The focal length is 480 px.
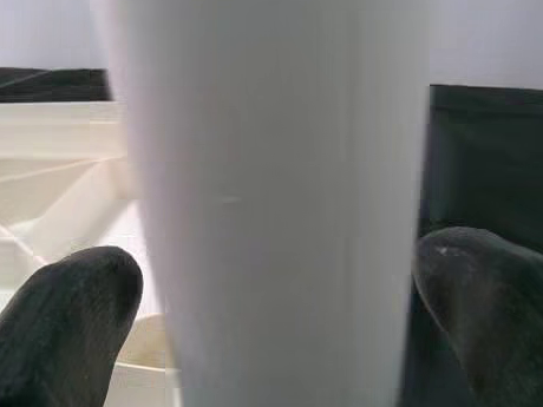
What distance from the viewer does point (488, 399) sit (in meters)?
0.078

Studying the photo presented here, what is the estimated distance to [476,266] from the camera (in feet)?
0.269

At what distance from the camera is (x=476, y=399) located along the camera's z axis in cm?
8.8

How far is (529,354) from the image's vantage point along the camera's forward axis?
6.8 centimetres

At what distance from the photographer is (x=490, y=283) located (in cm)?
7.8

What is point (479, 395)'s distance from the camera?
0.082 meters

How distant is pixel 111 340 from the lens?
8.1 cm

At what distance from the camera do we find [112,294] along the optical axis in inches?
3.17

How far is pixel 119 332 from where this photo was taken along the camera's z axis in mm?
84
